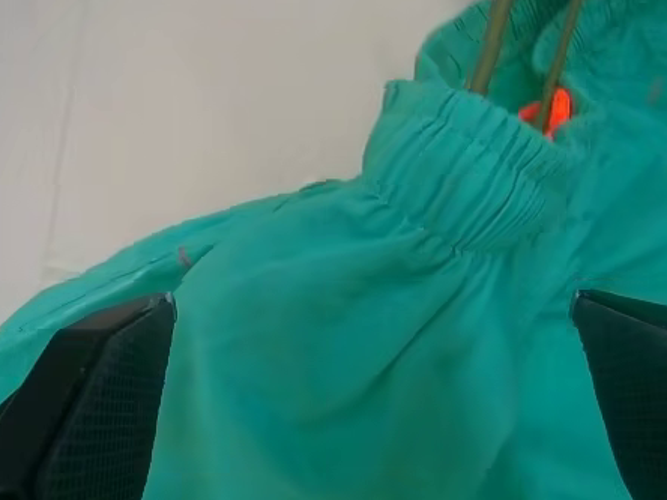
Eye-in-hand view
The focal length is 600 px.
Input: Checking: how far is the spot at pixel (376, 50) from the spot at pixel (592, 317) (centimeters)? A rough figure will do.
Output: Roughly 25 centimeters.
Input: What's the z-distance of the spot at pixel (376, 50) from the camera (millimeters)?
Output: 314 millimeters or so.
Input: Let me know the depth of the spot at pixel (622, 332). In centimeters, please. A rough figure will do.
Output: The camera is 9 centimeters from the spot at pixel (622, 332).
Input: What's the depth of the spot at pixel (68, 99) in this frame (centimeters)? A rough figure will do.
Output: The depth is 40 centimeters.
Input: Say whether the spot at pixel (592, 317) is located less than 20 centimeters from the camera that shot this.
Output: Yes
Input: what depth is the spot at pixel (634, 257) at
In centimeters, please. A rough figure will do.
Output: It's 21 centimeters away.
